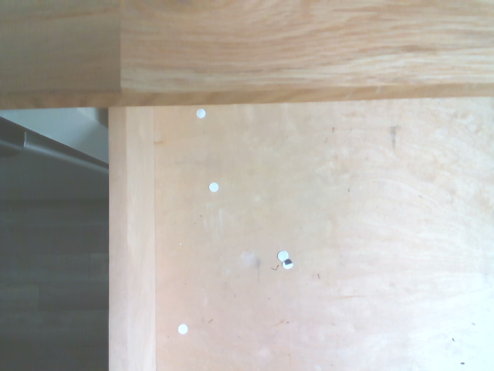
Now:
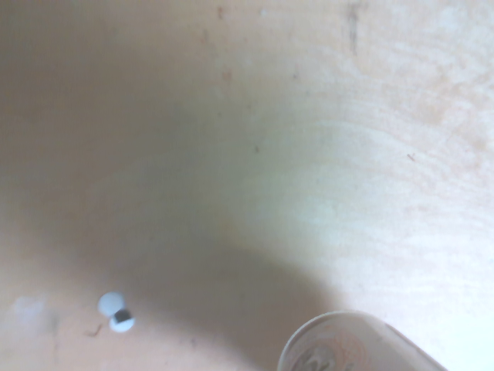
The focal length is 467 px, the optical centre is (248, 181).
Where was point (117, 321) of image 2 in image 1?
[285, 264]
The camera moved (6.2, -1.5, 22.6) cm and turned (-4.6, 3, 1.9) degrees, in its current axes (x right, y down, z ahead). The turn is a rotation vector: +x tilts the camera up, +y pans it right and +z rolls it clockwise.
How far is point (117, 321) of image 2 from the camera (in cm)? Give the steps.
Same point in image 1: (285, 264)
Lens distortion: small
With the camera's turn undone = (285, 264) rotated by (4.6, -3, -1.9) degrees = (262, 225)
Parallax in x = 262 - 117 = 145 px
Pixels from centre = 262 - 248 = 14 px
Depth = (focal length * move right - pixels from centre * move ahead) / parallax = (467 * 6.2 - 14 * 22.6) / 145 = (2895.4 - 316.4) / 145 = 2579 / 145 = 17.8 cm
